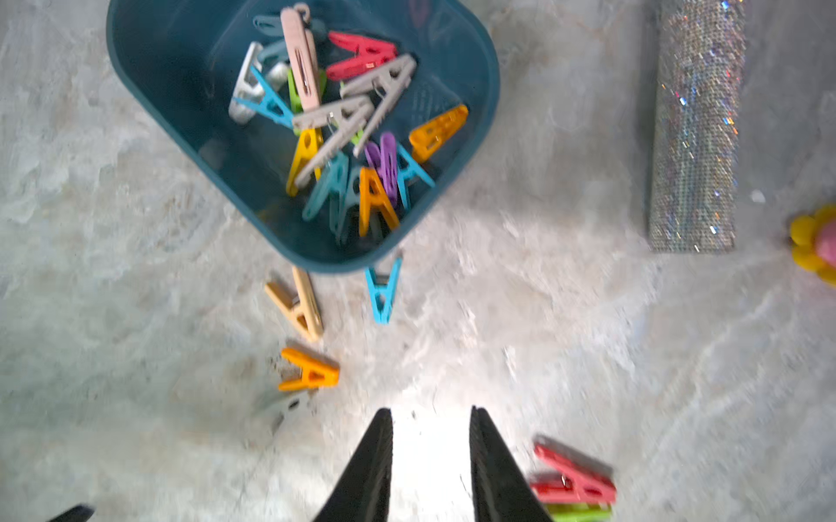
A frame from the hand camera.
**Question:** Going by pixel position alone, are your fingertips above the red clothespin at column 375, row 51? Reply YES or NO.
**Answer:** NO

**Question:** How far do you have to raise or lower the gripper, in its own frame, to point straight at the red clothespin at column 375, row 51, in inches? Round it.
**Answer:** 5 in up

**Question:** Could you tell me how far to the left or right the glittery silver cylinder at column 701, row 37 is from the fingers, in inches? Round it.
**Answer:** 6 in to the right

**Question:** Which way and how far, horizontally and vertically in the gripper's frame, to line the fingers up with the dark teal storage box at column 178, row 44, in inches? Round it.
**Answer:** 8 in to the left and 5 in up

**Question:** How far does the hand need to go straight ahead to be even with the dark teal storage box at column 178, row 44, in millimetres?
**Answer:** 211 mm

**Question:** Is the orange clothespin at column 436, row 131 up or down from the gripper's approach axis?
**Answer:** up

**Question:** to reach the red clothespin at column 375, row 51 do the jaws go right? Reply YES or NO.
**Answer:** NO

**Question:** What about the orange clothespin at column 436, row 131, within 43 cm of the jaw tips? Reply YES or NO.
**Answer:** YES

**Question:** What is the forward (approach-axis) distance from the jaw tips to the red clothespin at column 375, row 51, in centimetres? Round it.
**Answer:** 20 cm

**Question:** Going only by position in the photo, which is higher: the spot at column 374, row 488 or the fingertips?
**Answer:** the fingertips

